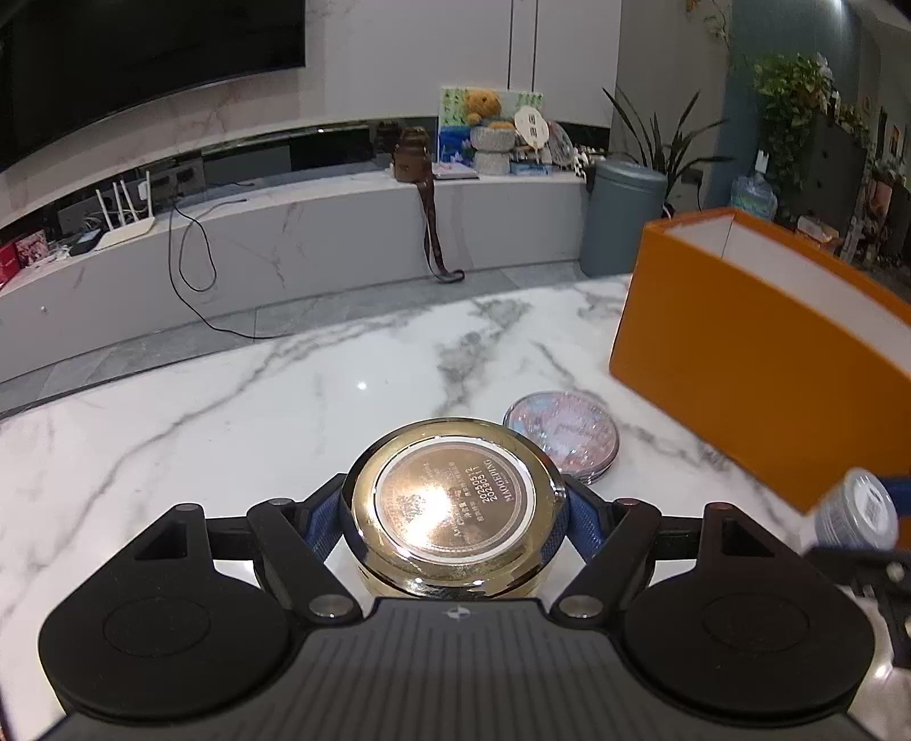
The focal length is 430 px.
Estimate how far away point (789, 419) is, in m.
0.20
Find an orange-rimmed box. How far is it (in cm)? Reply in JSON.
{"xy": [760, 341], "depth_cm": 19.6}
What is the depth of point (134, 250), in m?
0.89
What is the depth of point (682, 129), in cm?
150.2
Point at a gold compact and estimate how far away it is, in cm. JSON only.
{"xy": [456, 508], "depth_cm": 11.4}
